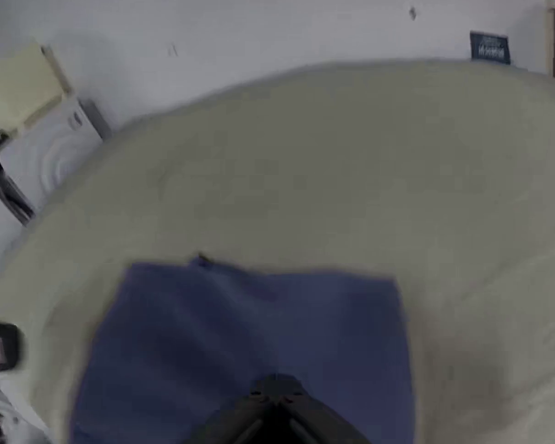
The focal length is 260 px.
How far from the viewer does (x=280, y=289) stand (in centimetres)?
19.6

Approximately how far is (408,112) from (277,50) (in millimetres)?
760

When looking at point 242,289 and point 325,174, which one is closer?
point 242,289

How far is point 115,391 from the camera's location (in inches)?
5.60

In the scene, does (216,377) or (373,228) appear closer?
(216,377)

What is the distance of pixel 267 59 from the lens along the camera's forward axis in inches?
36.77

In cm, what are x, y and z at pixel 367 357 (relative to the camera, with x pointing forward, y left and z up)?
(14.8, -6.0, -8.7)

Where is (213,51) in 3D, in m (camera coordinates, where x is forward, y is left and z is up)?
(0.947, 0.265, 0.735)

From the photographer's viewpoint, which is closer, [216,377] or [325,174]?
[216,377]

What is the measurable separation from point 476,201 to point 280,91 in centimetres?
55.4

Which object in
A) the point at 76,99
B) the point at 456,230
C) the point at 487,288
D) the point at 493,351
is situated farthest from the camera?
the point at 76,99

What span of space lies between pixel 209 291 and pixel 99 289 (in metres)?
0.164

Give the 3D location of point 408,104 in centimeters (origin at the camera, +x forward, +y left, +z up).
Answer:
(39.2, -22.2, 21.1)

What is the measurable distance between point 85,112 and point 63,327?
1349 millimetres

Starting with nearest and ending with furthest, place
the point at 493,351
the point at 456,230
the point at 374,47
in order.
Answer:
the point at 493,351
the point at 456,230
the point at 374,47

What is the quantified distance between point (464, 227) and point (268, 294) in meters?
0.176

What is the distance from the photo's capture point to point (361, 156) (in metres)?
0.301

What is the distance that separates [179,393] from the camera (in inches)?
5.79

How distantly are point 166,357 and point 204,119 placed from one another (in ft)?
1.941

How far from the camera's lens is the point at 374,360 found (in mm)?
146

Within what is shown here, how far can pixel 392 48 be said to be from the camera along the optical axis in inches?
30.55

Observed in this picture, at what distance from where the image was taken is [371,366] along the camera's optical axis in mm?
144

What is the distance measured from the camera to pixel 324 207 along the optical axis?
0.249 metres
